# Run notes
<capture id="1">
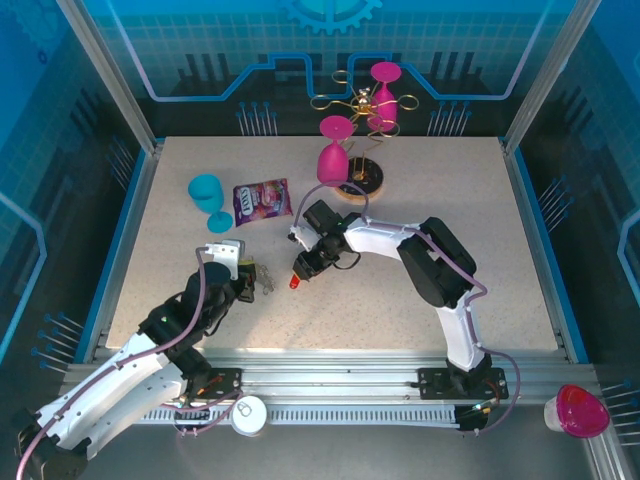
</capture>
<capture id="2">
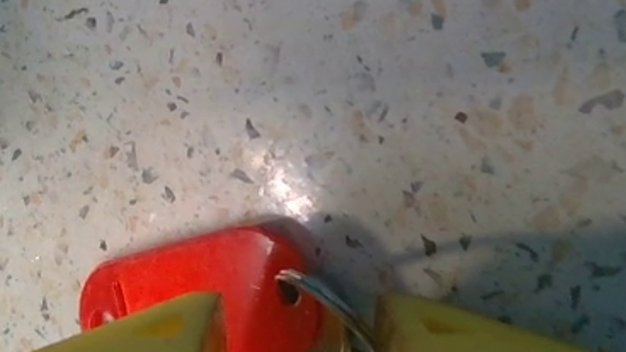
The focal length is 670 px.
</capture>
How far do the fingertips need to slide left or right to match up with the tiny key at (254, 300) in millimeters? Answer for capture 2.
7 left
